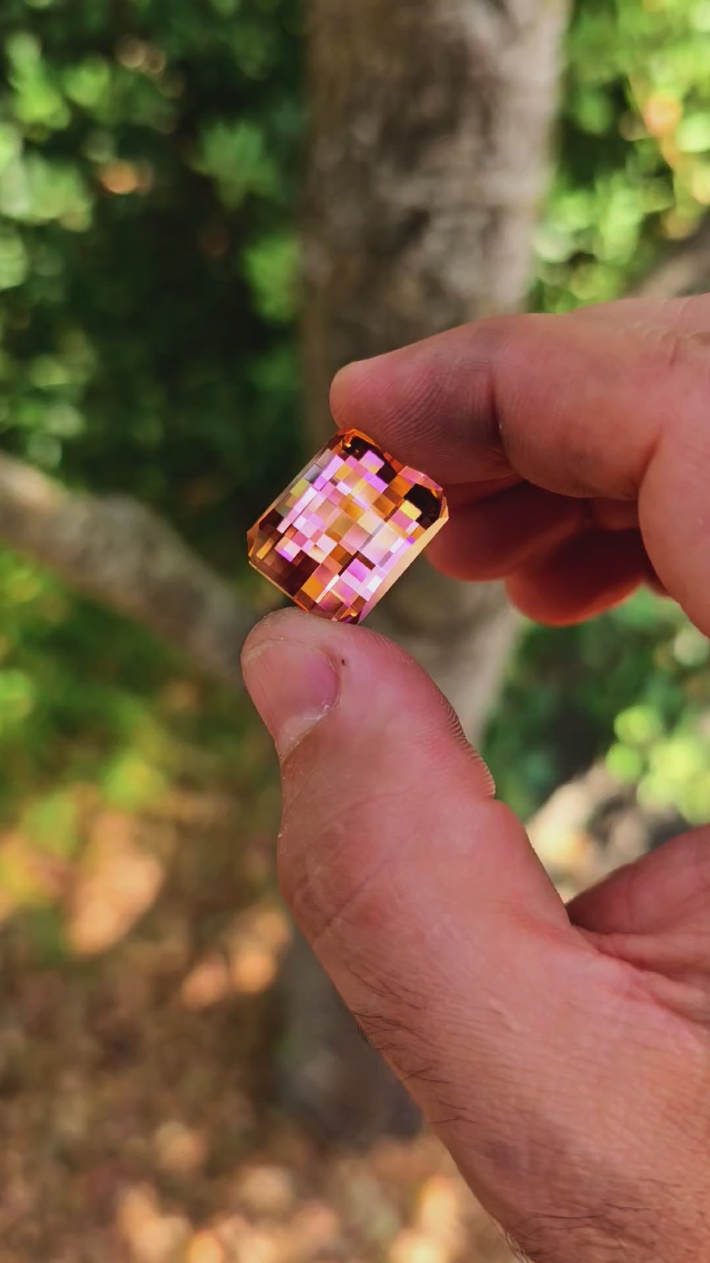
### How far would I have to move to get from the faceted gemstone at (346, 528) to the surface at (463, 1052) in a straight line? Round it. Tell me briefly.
~0.05 m

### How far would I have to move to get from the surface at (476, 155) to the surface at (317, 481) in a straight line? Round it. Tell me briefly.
~0.06 m

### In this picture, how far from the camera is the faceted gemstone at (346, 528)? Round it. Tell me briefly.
Estimated at 0.13 m.

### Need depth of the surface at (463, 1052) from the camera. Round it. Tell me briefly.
The camera is 0.12 m from the surface at (463, 1052).

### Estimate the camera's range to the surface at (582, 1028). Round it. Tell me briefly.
It's roughly 0.12 m from the lens.

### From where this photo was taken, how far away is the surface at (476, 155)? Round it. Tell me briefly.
Depth: 0.16 m.

